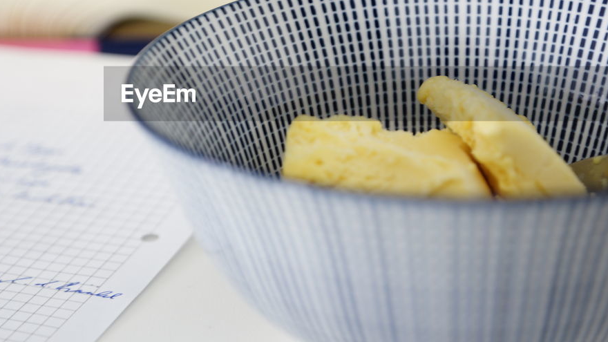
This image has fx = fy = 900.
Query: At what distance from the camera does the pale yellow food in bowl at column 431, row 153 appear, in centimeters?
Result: about 20.2 cm
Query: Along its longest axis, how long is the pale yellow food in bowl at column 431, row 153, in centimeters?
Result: about 6.3 cm
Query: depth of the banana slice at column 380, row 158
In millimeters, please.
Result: about 199 mm
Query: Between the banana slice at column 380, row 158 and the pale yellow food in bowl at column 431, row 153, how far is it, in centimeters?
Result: about 1.2 cm
